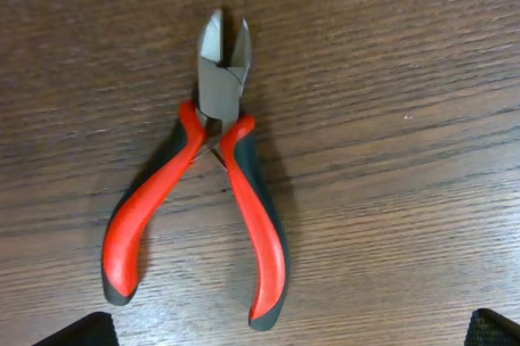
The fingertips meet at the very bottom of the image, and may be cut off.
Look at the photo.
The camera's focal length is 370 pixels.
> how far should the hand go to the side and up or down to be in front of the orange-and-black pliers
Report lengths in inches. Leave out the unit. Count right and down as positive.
-1, -2
